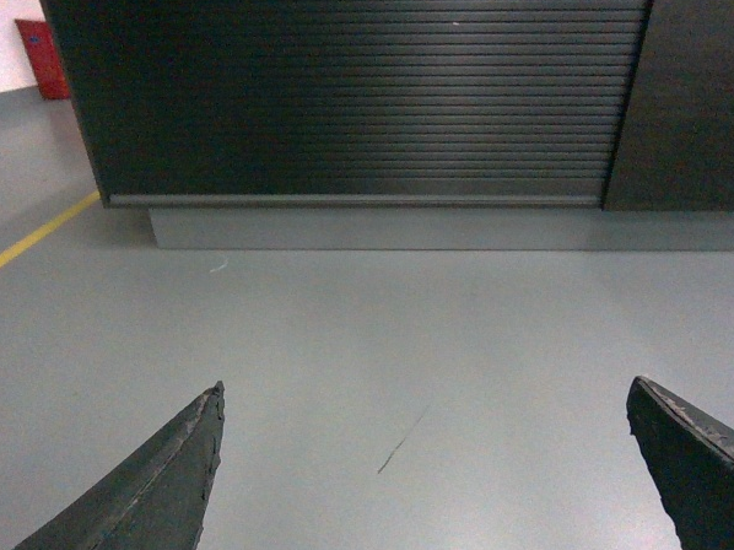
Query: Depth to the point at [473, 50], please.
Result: 1.12 m.
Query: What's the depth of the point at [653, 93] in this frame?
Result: 1.18 m.
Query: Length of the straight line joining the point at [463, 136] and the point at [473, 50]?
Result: 0.20 m.
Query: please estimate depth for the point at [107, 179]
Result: 1.32 m.
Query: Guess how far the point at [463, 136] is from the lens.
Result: 1.25 m.
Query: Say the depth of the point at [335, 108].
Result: 1.23 m.
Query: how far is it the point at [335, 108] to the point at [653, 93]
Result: 0.77 m.
